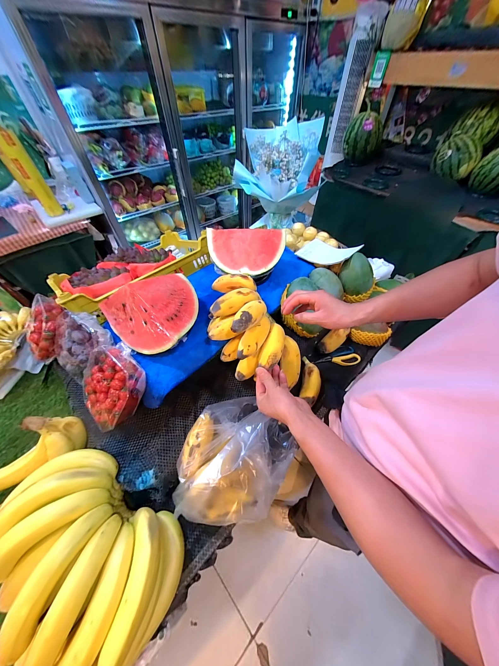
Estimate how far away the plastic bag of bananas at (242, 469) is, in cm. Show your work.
Opposite edges: (235, 398), (234, 523)
True size ≈ 23.9 cm
Size in pixels = √((235 - 234)² + (523 - 398)²) = 125 px
Focal length ≈ 220 px
Depth = focal length × true size / size in pixels = 220 × 23.9 / 125 = 42.1 cm
